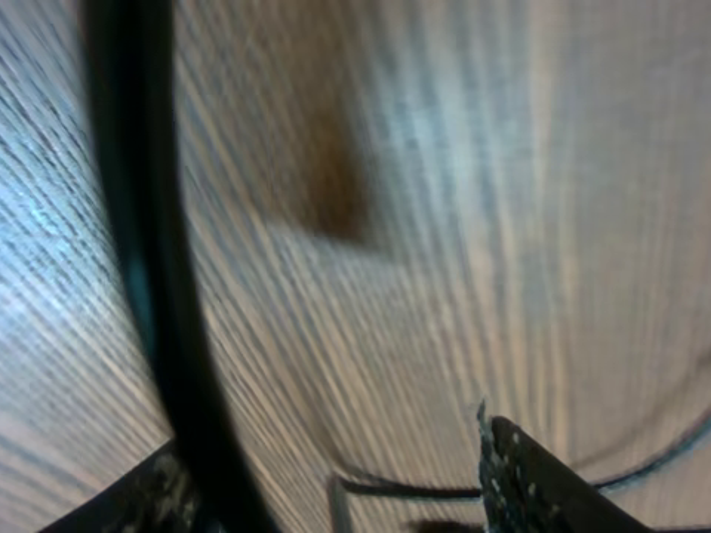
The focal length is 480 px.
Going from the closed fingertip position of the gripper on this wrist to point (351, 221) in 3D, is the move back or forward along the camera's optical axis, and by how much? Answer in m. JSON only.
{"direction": "forward", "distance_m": 0.022}

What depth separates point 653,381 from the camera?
0.181m

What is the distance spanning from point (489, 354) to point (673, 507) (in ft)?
0.649

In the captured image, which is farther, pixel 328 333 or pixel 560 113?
pixel 328 333

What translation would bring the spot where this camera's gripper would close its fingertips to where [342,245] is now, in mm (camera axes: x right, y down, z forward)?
(-4, -39, 26)

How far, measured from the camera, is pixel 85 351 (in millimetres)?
127

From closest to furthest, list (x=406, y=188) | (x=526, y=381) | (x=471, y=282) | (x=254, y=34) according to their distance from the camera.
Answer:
1. (x=254, y=34)
2. (x=406, y=188)
3. (x=471, y=282)
4. (x=526, y=381)

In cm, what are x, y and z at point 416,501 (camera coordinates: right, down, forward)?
(2.6, 10.0, 20.4)

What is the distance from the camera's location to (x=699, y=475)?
0.789ft

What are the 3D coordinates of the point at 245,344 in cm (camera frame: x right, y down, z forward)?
(-3.1, 2.2, 13.5)

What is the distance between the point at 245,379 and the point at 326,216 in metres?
0.059

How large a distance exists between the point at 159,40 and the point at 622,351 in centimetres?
16.8

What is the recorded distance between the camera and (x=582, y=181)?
0.122 metres

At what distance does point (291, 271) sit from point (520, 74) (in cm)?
7.0

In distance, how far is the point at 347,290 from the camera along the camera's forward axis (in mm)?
130

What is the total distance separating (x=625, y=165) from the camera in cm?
12.1

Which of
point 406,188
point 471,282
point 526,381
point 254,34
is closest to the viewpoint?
point 254,34

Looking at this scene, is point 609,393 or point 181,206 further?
point 609,393

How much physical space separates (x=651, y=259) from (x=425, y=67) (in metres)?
0.095

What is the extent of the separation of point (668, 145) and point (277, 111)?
0.320 ft

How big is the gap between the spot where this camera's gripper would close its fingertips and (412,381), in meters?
0.064

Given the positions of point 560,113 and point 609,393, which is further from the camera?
point 609,393

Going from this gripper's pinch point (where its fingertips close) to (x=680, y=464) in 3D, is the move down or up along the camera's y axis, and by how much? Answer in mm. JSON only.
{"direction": "down", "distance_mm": 62}

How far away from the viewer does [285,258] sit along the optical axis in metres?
0.120

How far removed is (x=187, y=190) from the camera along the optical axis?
106mm

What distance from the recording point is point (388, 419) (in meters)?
0.167

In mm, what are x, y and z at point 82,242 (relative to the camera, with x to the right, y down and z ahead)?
(-61, -5, 109)
